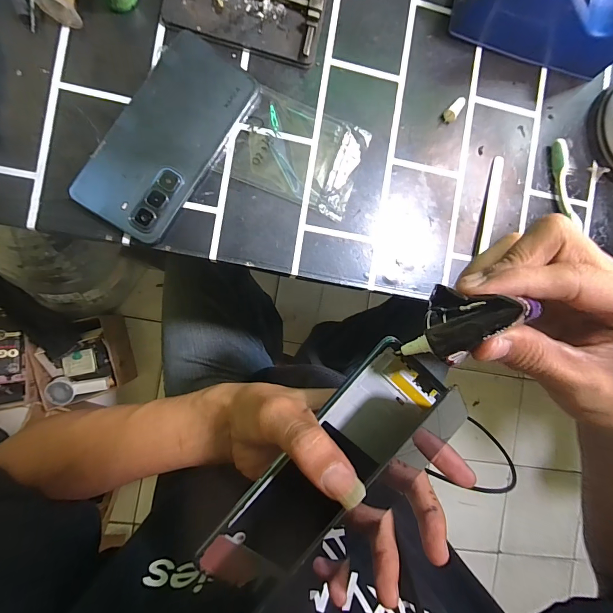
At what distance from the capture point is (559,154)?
0.332 metres

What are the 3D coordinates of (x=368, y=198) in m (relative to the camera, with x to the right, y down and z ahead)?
(0.056, -0.098, 0.316)

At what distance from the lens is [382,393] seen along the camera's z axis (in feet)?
0.646

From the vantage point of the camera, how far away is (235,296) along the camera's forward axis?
1.900 feet

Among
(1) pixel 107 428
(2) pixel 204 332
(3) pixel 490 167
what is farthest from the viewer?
(2) pixel 204 332

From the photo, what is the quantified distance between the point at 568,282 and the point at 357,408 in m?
0.115

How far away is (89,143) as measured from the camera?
28.1cm

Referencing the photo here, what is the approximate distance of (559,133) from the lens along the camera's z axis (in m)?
0.341

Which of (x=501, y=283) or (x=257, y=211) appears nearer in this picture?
(x=501, y=283)

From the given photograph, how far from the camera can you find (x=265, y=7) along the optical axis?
11.63 inches

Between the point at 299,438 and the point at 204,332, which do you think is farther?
the point at 204,332

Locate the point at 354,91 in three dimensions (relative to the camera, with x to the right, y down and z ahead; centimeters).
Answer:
(4.3, -19.3, 31.4)

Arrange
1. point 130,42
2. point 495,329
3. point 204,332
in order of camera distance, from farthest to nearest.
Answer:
point 204,332 > point 130,42 > point 495,329

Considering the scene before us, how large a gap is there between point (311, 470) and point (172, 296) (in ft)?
1.469

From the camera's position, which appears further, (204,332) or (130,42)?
(204,332)

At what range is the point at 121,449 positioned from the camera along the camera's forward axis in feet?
0.839

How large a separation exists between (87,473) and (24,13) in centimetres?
35.6

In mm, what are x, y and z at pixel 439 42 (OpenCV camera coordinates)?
(125, -247, 326)

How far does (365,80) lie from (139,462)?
1.215 ft

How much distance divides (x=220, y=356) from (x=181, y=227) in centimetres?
27.1

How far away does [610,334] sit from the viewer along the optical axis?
15.8 centimetres

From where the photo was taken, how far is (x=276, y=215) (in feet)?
0.994

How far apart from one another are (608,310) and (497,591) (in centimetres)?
145.0
